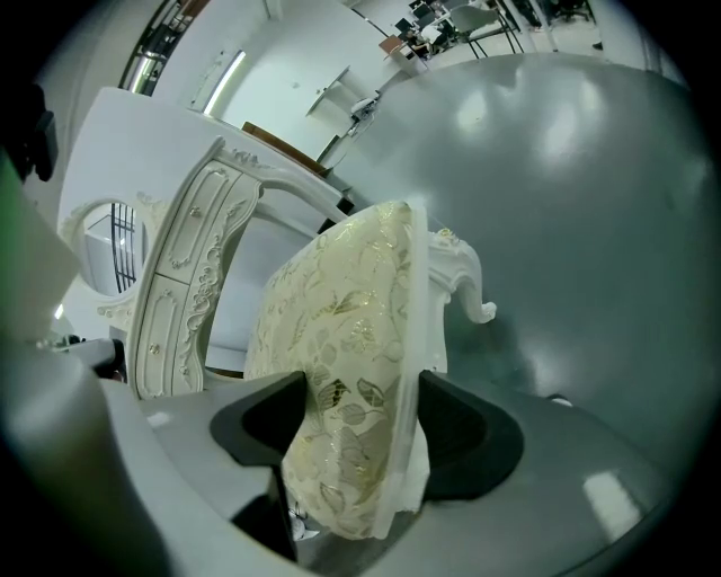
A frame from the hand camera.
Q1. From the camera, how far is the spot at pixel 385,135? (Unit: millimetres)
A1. Approximately 1160 millimetres.

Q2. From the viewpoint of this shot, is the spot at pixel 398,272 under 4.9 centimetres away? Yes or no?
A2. No

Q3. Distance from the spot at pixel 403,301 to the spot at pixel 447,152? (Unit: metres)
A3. Straight line: 0.89 metres.

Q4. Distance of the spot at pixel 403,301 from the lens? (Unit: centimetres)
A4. It's 9 centimetres away.

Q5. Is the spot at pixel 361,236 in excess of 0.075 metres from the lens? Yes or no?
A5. Yes

